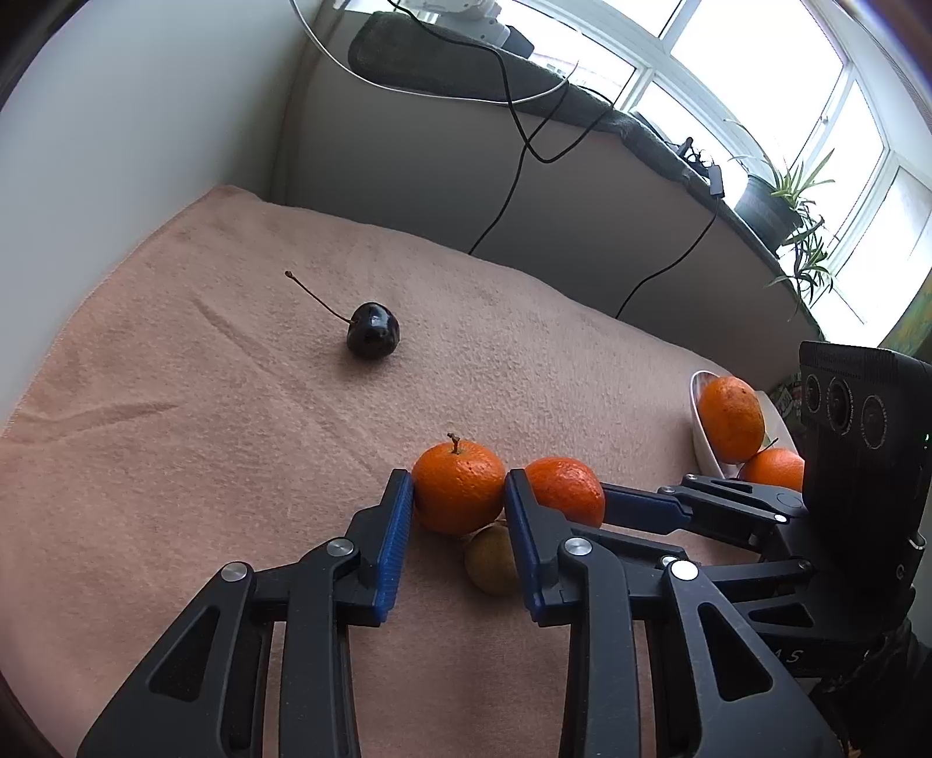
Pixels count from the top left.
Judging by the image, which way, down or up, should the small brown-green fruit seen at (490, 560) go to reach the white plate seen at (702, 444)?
up
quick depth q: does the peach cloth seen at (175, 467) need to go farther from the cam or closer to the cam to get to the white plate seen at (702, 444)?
farther
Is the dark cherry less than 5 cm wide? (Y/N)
Y
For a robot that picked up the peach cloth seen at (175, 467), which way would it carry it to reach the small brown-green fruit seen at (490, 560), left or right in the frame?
right
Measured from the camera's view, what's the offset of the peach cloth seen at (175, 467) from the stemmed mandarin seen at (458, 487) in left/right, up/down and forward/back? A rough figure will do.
left 10 cm, then up 0 cm, then back 2 cm
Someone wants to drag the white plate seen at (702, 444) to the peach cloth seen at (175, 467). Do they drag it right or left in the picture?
left
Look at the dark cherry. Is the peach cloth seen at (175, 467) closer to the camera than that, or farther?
closer
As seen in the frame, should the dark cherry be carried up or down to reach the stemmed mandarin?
down
